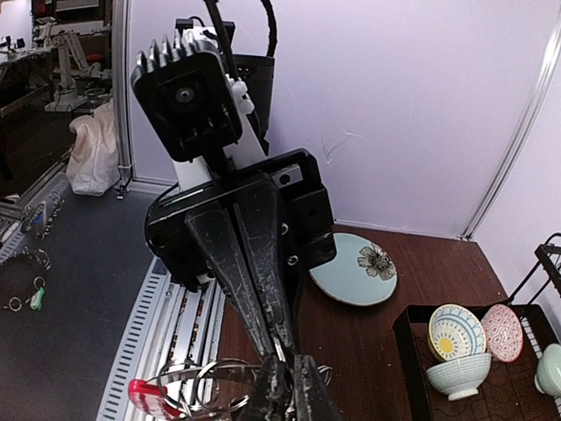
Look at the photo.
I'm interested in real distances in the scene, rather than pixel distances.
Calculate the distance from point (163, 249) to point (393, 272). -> approximately 55cm
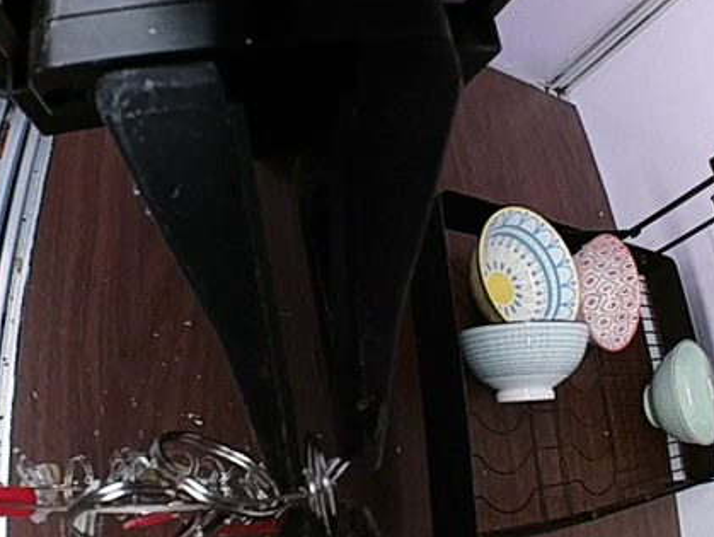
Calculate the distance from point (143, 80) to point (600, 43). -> approximately 89cm
